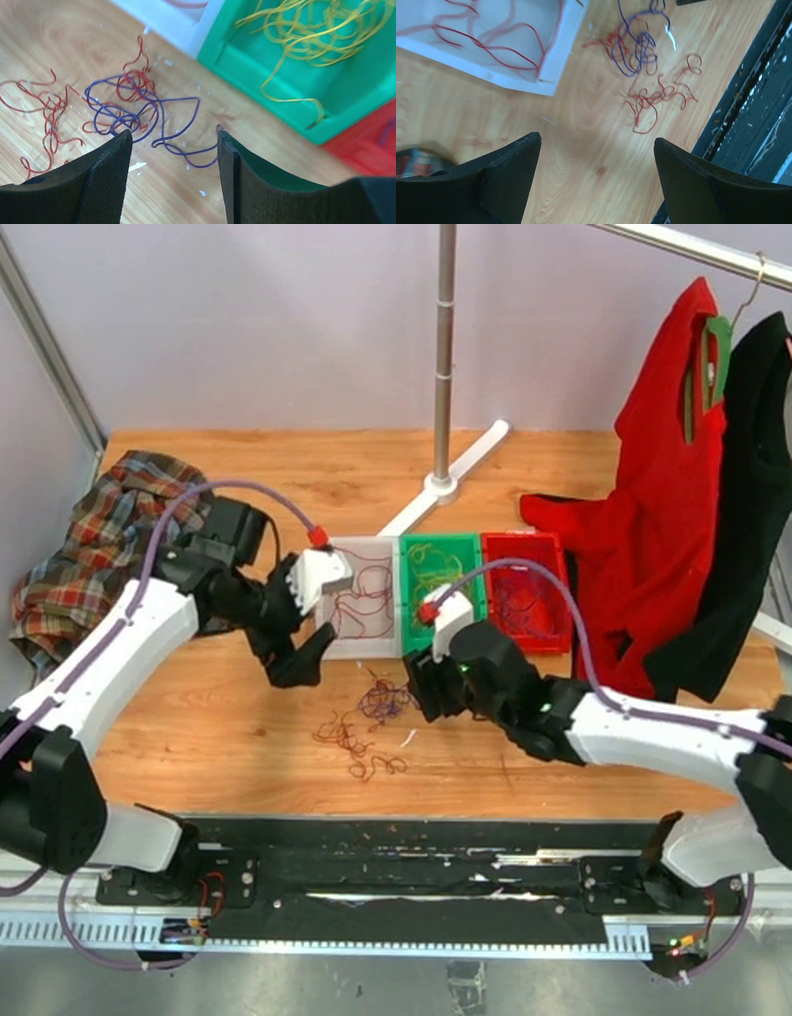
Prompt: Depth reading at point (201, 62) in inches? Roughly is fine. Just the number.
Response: 8

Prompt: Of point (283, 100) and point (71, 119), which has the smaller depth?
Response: point (283, 100)

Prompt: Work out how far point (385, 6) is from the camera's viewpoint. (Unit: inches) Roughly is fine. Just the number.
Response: 8

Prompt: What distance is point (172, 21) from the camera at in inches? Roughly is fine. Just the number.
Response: 8

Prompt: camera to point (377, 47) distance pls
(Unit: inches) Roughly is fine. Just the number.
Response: 8

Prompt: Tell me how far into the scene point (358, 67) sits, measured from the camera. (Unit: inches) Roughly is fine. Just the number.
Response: 8

